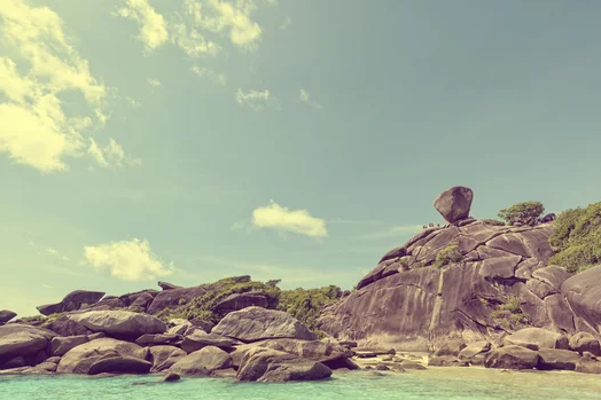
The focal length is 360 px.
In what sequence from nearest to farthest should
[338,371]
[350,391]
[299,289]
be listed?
[350,391] < [338,371] < [299,289]

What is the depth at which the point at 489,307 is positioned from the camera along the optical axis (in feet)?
85.1

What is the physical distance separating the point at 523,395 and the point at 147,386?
44.5ft

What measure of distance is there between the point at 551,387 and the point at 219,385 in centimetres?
1238

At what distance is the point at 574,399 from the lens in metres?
10.9

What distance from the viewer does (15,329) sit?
68.7ft

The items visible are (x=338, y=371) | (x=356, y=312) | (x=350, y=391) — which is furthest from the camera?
(x=356, y=312)

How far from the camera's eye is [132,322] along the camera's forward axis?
2111 centimetres

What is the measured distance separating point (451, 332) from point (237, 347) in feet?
52.9

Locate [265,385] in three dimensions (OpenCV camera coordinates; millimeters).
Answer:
(-1356, 7274, 13975)

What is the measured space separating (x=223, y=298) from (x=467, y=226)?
28836 millimetres

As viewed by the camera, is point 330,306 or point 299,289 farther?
point 299,289

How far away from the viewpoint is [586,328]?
62.8 ft

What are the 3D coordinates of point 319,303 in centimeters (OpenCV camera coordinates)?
(224, 1210, 4179)

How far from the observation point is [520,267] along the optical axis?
2668cm

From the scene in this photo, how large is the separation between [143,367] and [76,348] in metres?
4.66

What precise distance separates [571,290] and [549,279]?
6239 millimetres

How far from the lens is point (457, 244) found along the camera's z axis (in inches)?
1297

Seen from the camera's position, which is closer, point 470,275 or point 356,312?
point 470,275

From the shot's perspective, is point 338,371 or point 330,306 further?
point 330,306

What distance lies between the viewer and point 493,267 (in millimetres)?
27518

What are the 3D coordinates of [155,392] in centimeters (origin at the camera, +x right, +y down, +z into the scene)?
(-527, 703, 1309)

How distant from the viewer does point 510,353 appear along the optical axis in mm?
17501
